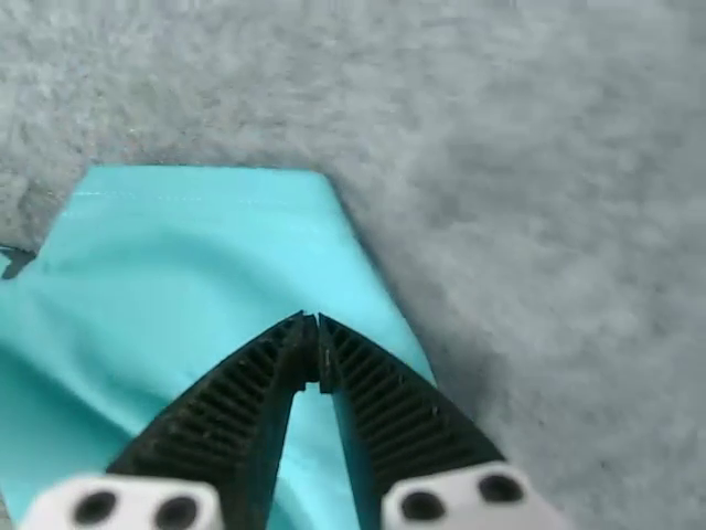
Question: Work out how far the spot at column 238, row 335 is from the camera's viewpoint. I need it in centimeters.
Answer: About 15.8 cm.

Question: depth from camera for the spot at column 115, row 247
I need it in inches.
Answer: It's 6.2 in away.

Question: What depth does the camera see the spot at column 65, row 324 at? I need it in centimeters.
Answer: Its depth is about 16.5 cm.

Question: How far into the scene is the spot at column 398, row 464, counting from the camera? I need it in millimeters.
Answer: 88 mm.

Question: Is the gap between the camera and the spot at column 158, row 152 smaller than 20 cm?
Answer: yes

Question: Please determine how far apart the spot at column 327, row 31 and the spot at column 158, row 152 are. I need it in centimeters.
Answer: About 6.6 cm, straight-line.

